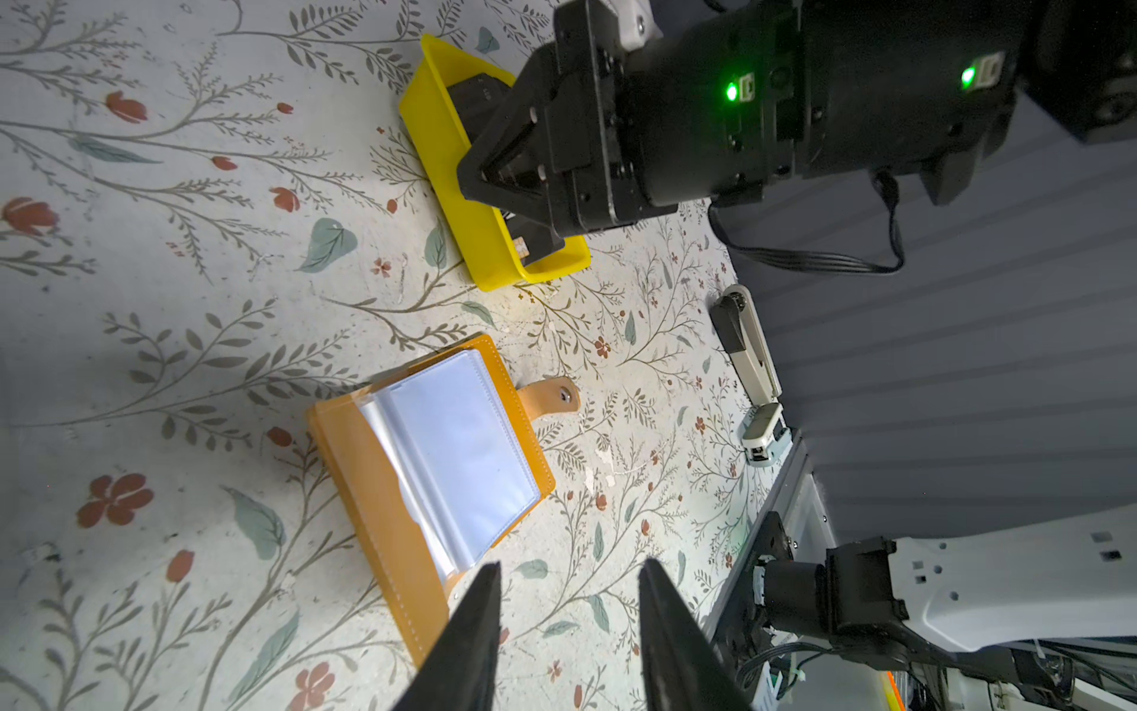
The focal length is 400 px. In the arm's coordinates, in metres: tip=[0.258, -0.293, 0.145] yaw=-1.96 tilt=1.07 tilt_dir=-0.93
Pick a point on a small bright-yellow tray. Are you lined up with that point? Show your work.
Small bright-yellow tray: pixel (428, 112)
Where the gripper would land, going straight down: (365, 561)
Offset right in the picture ~ -0.021 m (as if seen from straight overhead; perspective puts the point's pixel right of the landing spot)
Offset up in the picture ~ 0.210 m
Picture right, in the arm's axes = (cos(yaw), sin(yaw)) = (cos(-1.96), sin(-1.96)) = (-0.379, -0.925)
Picture up, in the arm's axes = (-sin(yaw), cos(yaw)) = (0.925, -0.379)
Move = offset right * picture right + offset up * picture up = -0.021 * (-0.379, -0.925) + 0.210 * (0.925, -0.379) = (0.202, -0.060) m
Target = tip + move = (0.258, -0.293) + (0.202, -0.060) = (0.460, -0.353) m
Distance to move = sqrt(0.202**2 + (-0.060)**2) = 0.211 m
Lined up (within 0.02 m)? 0.211 >= 0.02, so no
